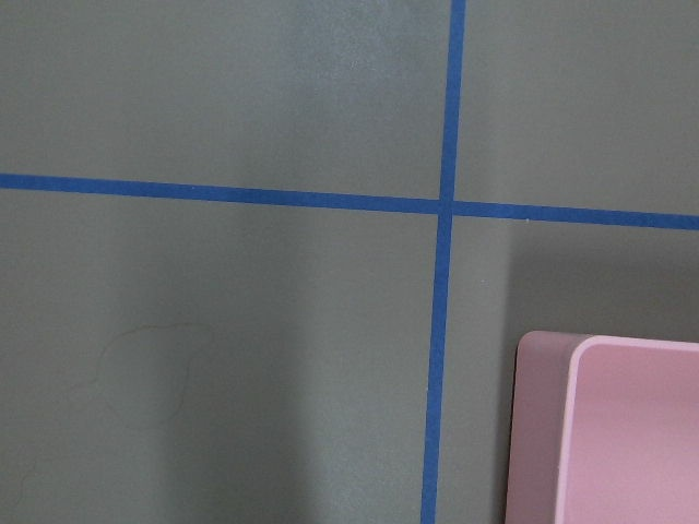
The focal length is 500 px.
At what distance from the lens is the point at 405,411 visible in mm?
344

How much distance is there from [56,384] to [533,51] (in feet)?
1.309

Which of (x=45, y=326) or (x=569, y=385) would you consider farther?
(x=45, y=326)

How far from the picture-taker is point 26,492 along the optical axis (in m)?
0.341

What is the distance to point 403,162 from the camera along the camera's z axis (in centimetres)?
34.7

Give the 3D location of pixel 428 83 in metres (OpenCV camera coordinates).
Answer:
(0.054, -0.122, 0.348)

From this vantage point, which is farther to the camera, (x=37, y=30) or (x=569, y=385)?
(x=37, y=30)

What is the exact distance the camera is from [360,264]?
34.6 centimetres

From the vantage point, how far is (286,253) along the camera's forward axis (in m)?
0.346

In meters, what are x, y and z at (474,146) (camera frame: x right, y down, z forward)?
(0.085, -0.078, 0.348)

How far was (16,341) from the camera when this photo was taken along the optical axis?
343 mm

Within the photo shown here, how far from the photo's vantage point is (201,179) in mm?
346

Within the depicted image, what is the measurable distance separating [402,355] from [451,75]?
19.5 centimetres

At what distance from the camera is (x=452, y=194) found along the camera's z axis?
0.347 m

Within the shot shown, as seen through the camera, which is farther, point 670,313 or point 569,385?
point 670,313

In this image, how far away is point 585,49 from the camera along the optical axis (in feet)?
1.146

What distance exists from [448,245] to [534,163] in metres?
0.082

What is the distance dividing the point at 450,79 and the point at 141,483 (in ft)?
1.141

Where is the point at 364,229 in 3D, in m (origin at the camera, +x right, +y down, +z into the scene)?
(0.009, -0.021, 0.346)

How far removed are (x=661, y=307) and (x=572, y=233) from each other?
80 millimetres

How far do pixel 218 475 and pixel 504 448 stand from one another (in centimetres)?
19.5
